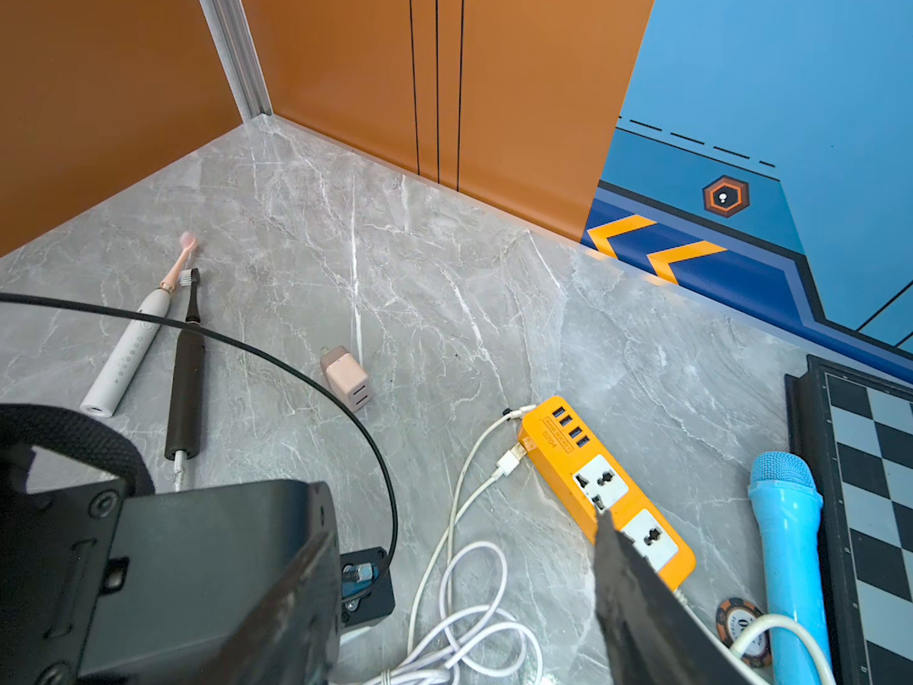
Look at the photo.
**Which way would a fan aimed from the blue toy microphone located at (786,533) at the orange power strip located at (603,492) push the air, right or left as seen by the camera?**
left

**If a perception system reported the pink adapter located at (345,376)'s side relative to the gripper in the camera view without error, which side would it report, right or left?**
left

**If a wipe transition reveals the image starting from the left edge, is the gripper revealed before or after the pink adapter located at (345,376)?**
after

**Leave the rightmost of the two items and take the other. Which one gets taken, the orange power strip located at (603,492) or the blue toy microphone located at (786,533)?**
the orange power strip

